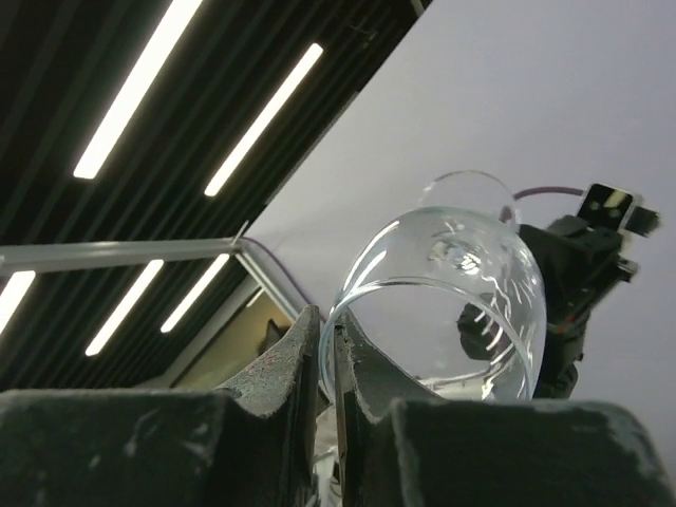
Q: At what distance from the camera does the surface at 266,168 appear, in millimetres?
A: Roughly 2998 mm from the viewpoint.
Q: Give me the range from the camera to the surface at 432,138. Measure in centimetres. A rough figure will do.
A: 85 cm from the camera.
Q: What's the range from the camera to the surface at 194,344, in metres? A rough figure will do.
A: I'd say 4.34 m.
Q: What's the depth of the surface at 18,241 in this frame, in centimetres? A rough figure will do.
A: About 192 cm from the camera.
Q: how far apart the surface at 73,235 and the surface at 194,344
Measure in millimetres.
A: Looks like 2426 mm.
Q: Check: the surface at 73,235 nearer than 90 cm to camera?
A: Nope.
